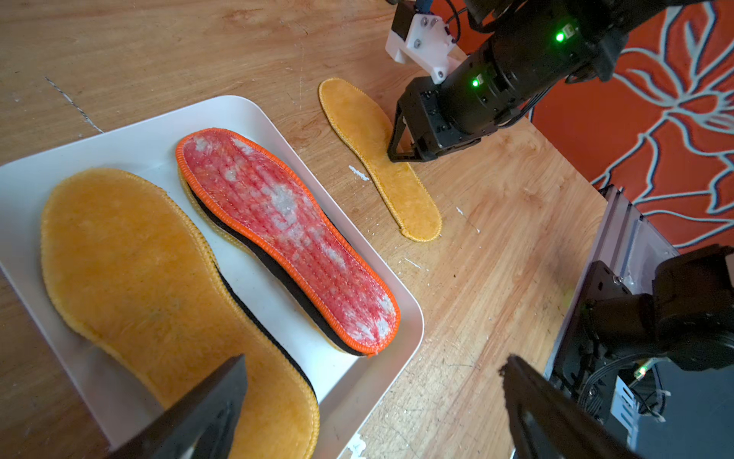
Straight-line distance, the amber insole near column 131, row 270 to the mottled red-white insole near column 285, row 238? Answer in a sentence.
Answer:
It's about 3.8 inches.
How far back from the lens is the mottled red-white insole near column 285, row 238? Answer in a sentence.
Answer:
Its depth is about 8.3 inches.
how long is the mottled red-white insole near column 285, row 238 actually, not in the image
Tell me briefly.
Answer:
Looks like 9.3 inches.
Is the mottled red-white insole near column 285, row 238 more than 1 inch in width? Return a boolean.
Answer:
True
